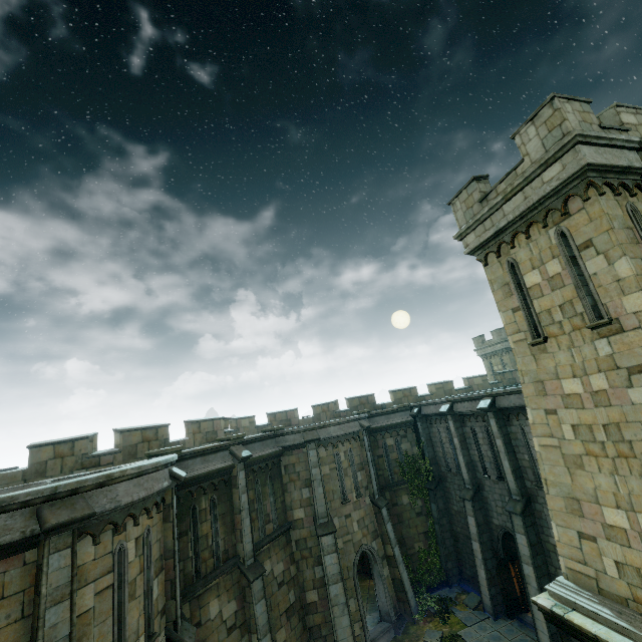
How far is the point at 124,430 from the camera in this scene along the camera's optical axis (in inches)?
560

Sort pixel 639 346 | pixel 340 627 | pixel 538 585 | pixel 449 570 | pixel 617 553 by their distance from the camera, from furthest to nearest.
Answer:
pixel 449 570
pixel 340 627
pixel 538 585
pixel 617 553
pixel 639 346

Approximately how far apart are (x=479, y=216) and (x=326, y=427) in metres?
12.9

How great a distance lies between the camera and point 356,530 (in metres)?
17.0

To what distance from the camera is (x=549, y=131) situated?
7824 mm

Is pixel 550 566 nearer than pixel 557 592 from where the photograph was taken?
No

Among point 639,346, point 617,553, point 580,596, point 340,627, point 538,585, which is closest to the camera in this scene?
point 639,346

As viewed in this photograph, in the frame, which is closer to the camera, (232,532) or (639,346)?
(639,346)

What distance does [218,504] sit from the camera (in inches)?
521

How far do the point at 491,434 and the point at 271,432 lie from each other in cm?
1126

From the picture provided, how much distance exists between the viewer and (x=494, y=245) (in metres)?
9.87

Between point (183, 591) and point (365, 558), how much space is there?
50.1 feet

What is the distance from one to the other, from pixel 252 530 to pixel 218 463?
325cm

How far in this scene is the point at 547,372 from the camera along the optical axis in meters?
8.62

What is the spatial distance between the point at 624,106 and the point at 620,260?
4.76 metres

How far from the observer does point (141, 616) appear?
7.98m

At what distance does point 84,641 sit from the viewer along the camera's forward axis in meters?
6.66

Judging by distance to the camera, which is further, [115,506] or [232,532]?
[232,532]

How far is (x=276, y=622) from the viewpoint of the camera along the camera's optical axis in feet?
44.8

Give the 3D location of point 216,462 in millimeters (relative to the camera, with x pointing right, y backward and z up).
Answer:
(-4426, -13555, -5994)

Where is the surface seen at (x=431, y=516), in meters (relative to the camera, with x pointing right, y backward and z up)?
(7.00, -20.28, -12.33)

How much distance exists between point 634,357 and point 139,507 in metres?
12.3

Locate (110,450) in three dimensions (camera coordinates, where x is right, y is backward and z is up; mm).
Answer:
(-8946, -13664, -5530)
